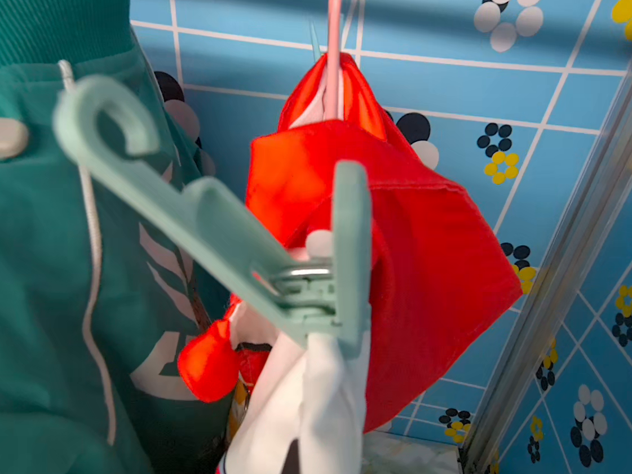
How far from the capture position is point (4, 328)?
13.5 cm

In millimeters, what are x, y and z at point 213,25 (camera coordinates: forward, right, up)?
(420, -114, 219)

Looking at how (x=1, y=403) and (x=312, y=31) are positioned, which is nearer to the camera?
(x=1, y=403)

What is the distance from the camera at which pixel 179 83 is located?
0.452 meters

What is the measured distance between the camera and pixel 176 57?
0.438 meters

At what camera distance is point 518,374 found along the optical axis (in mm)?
564

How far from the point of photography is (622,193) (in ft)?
1.397

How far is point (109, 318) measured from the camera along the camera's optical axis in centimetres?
18.2

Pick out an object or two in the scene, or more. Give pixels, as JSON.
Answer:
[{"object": "pale green clothespin", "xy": [210, 222]}]

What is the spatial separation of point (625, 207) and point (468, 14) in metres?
0.261

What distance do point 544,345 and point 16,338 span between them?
1.937 ft

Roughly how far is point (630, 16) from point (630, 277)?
0.793 feet

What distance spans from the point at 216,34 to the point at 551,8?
1.130 feet

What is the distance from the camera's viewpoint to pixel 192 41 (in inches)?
16.88

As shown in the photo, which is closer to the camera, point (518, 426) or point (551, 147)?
point (551, 147)

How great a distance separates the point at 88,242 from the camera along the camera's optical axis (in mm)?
165

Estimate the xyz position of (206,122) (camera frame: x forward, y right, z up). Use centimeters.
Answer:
(47.1, -13.8, 13.3)

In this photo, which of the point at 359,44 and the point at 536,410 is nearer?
the point at 359,44
